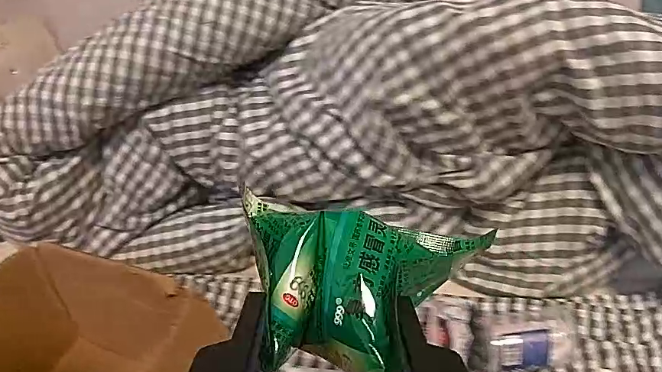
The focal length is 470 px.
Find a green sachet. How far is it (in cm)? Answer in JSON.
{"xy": [335, 271], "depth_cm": 11.9}
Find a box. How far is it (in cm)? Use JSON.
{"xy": [71, 326], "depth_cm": 50.0}
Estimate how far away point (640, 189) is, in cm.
38.1
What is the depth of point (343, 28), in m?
0.500
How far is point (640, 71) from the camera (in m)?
0.321
